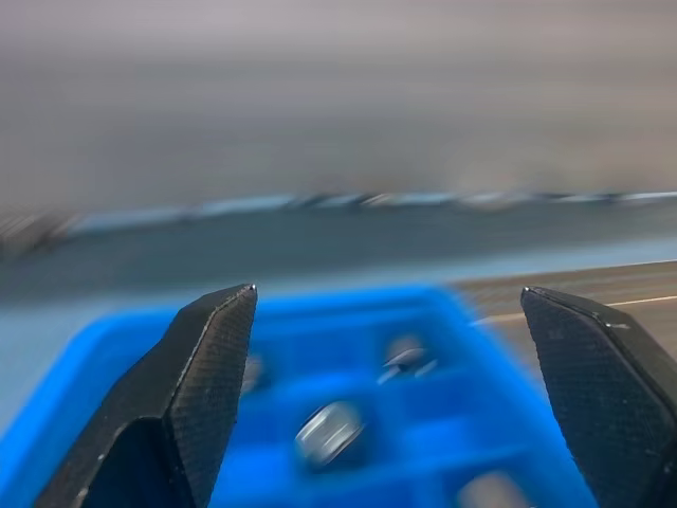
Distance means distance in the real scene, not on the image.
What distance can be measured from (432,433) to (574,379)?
0.150 m

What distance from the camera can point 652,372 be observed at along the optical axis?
6.4 centimetres

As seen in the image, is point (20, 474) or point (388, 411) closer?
point (20, 474)

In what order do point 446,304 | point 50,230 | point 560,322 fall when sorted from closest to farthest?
1. point 560,322
2. point 446,304
3. point 50,230

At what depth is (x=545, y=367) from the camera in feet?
0.307

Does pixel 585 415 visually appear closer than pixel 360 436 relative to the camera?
Yes

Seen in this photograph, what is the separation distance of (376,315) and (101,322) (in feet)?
0.554

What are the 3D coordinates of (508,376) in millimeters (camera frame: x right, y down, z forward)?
(84, 60, 209)

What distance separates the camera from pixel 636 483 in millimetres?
64

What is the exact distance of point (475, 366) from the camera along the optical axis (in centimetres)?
22.9

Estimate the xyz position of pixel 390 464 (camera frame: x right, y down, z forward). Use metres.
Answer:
(0.022, 0.094, 0.188)

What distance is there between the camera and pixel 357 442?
20.3 centimetres

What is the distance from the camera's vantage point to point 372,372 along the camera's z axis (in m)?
0.247

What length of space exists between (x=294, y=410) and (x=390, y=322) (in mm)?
88

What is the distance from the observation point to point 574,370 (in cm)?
8.1

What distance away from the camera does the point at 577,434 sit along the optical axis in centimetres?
8.0

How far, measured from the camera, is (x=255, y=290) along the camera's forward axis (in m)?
0.103

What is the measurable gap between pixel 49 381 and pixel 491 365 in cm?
22.1

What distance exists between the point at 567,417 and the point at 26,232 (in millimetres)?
603

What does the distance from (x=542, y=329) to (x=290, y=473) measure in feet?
0.454

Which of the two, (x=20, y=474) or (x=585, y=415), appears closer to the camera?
(x=585, y=415)

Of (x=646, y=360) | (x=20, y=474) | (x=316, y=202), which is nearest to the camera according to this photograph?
(x=646, y=360)

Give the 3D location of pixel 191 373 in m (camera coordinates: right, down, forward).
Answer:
(-0.024, 0.019, 0.067)
